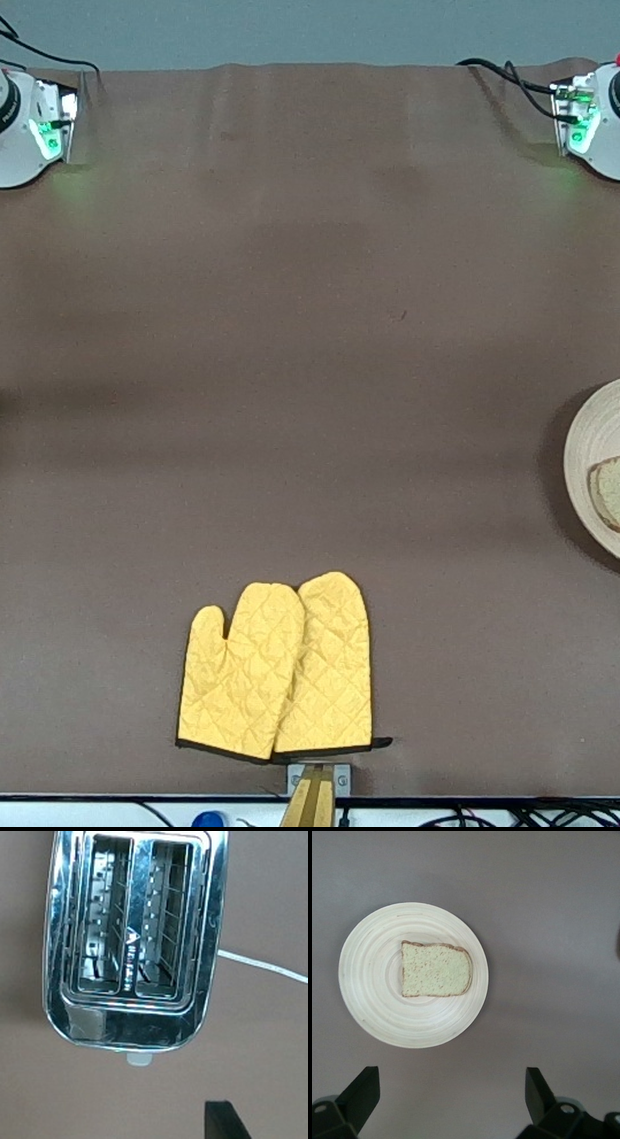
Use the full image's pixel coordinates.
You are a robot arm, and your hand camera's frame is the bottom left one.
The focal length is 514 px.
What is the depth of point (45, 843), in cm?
61.4
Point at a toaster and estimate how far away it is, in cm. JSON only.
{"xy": [136, 929], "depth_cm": 45.0}
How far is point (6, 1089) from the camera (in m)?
0.65
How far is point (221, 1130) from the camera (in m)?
0.13
